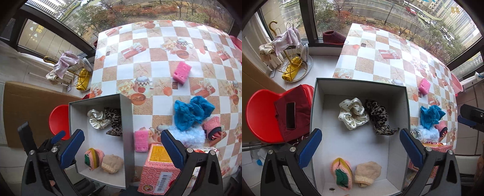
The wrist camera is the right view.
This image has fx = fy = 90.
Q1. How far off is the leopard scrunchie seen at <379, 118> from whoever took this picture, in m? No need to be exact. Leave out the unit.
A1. 0.23

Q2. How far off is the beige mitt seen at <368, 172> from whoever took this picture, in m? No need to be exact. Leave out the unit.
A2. 0.19

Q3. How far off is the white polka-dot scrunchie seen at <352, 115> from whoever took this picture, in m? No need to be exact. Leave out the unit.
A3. 0.24

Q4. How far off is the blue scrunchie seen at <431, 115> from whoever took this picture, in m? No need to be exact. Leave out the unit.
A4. 0.27

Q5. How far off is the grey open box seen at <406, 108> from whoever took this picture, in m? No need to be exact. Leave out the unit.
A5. 0.20

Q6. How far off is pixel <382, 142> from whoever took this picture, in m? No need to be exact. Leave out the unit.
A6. 0.26

